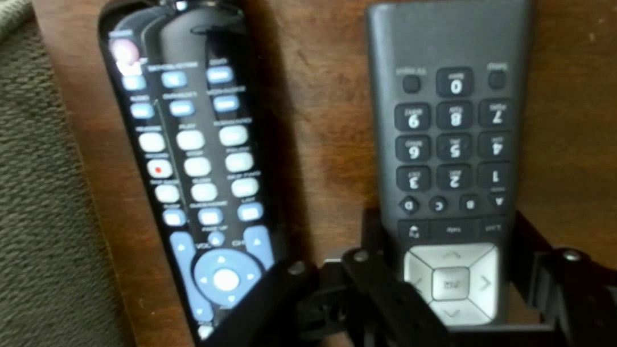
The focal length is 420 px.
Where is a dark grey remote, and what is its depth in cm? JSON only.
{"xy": [448, 44], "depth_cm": 12.0}
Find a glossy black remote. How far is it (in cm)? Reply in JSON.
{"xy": [173, 31], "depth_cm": 13.2}
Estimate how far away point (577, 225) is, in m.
0.181
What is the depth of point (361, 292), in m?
0.105
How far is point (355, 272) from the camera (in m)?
0.117
